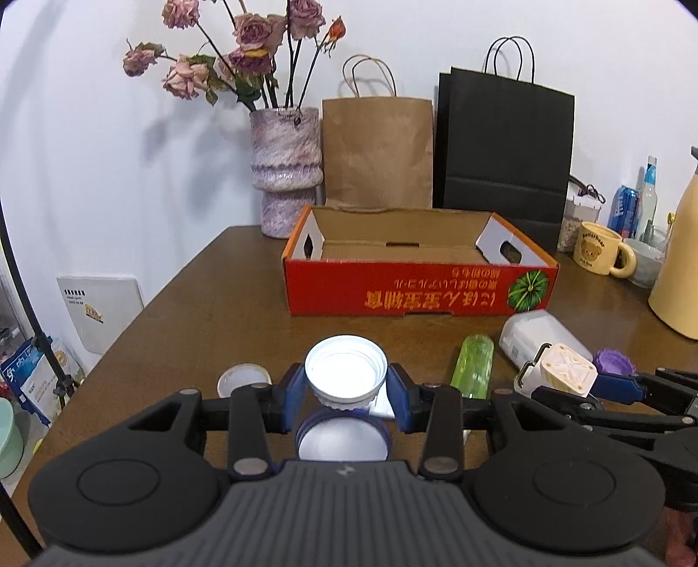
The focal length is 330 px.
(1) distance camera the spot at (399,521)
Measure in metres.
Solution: 0.044 metres
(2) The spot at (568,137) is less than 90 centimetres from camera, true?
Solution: yes
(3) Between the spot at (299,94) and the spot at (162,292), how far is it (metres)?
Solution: 0.453 metres
